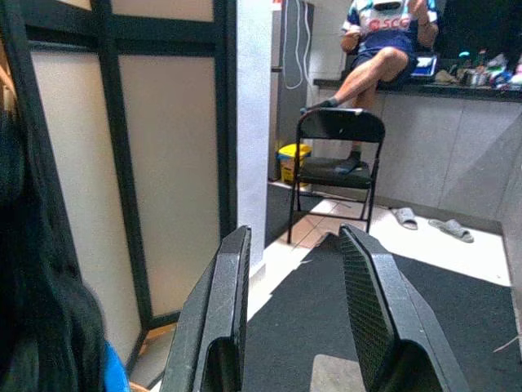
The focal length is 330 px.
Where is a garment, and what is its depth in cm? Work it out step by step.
Location: (392, 28)
Edge pixels: (342, 26), (418, 26)
Size in pixels = 418 - 342 = 76 px
Real size ≈ 39.0 cm
Distance from the camera = focal length * real size / size in pixels = 330 * 39.0 / 76 = 169.3 cm
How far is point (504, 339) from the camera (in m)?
1.100
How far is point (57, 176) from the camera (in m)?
0.622
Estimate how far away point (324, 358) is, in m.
1.028
